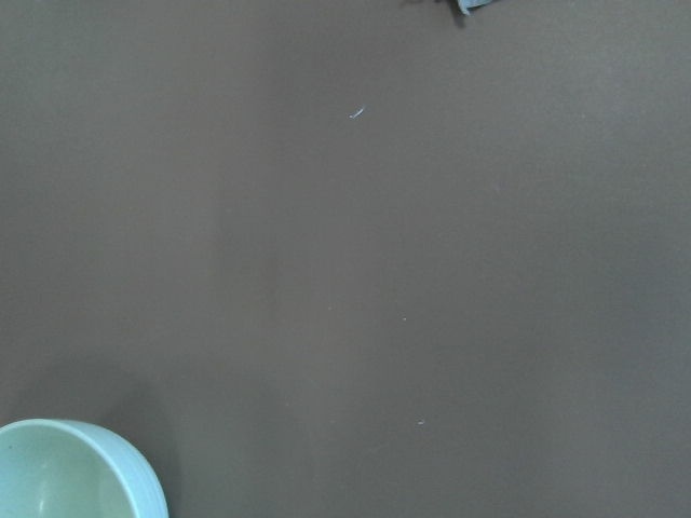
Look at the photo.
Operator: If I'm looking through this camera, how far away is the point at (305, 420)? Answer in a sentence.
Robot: The camera is 28.7 centimetres from the point at (305, 420).
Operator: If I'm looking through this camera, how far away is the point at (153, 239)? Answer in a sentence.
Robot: The camera is 32.6 centimetres from the point at (153, 239).
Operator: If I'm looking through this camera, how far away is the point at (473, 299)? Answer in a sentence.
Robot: The camera is 27.2 centimetres from the point at (473, 299).
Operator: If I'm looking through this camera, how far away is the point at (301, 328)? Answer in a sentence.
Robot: The camera is 29.4 centimetres from the point at (301, 328).
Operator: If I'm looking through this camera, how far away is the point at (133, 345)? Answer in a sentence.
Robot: The camera is 32.0 centimetres from the point at (133, 345).
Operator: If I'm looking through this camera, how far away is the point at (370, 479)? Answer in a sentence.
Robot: The camera is 27.4 centimetres from the point at (370, 479).
